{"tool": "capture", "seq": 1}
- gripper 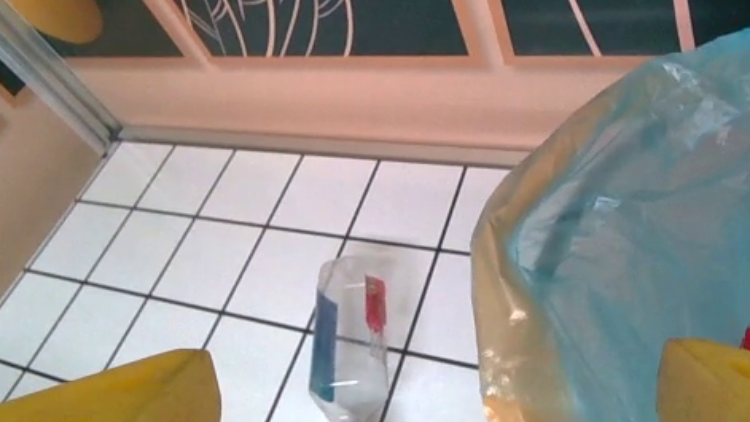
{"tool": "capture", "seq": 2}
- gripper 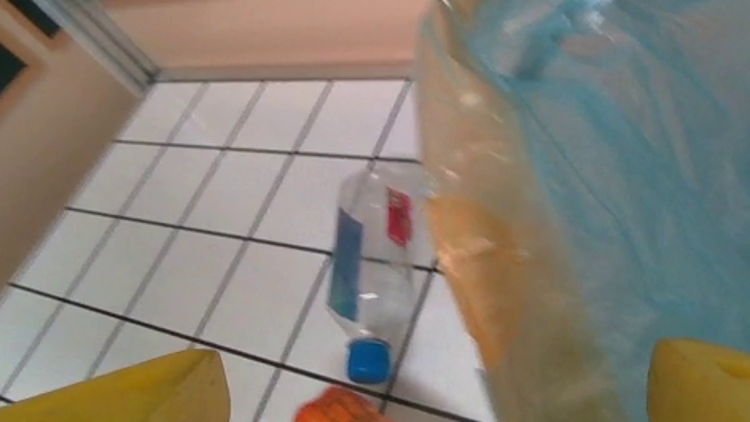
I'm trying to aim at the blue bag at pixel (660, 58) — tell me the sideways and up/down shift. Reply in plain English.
To aim the arm at the blue bag at pixel (660, 58), jog it 2.8 inches to the right and 0.4 inches up.

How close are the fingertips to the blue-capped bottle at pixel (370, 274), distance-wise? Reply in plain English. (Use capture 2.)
The blue-capped bottle at pixel (370, 274) sits 14.7 inches from the gripper's fingertips.

